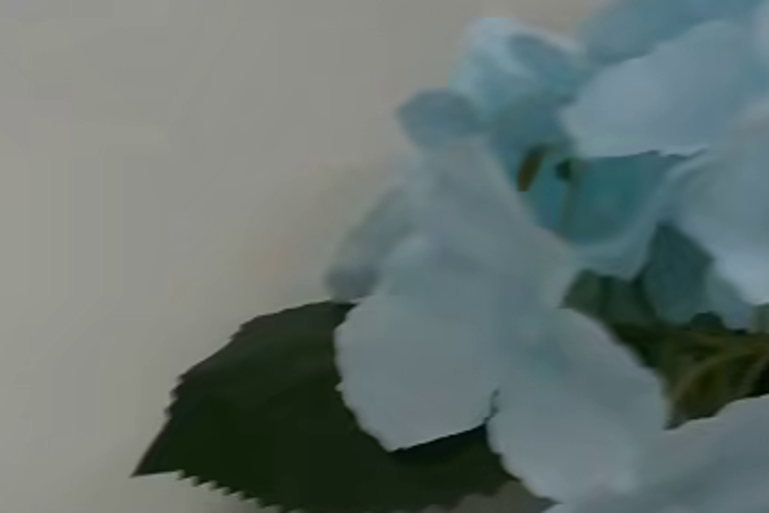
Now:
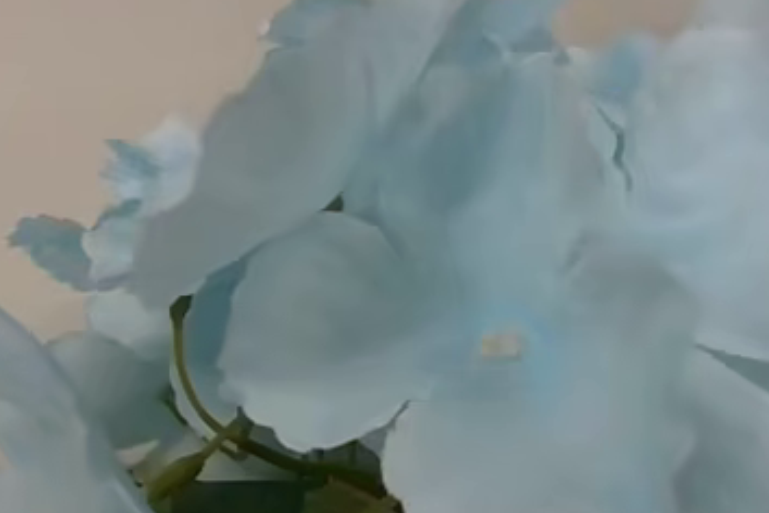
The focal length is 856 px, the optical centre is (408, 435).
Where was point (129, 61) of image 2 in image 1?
out of view
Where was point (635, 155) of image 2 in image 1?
out of view
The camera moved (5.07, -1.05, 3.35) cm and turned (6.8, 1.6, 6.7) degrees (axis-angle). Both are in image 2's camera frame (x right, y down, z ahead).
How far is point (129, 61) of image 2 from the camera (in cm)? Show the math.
Match in image 1: out of view, so can't triangulate
Depth ≈ 21.3 cm
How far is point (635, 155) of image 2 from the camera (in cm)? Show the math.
Match in image 1: out of view, so can't triangulate
Depth ≈ 9.2 cm
